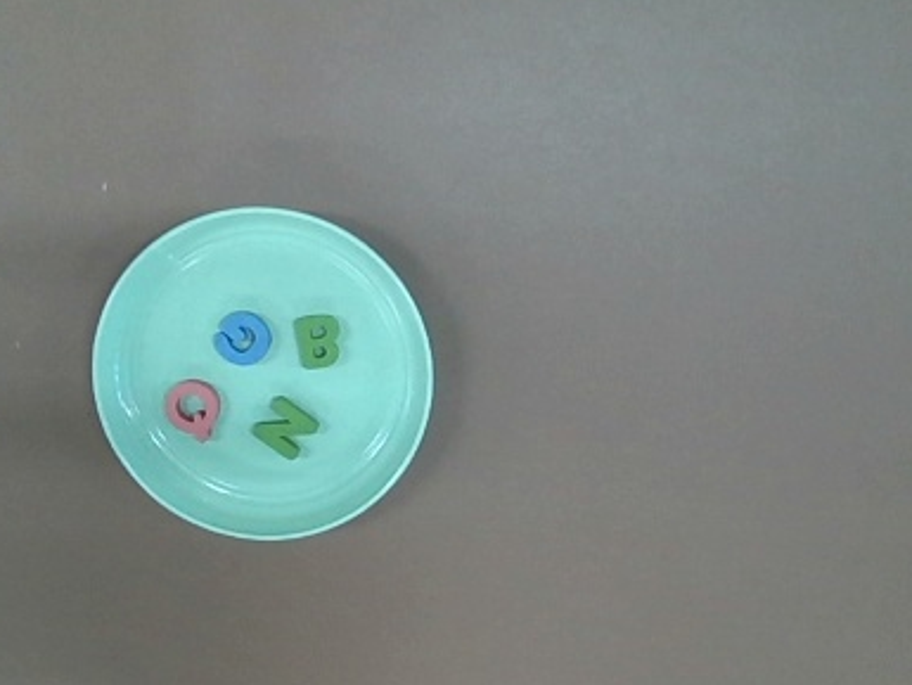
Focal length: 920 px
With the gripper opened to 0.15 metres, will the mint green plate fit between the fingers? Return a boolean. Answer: False
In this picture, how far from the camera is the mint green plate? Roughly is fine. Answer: 0.56 metres.
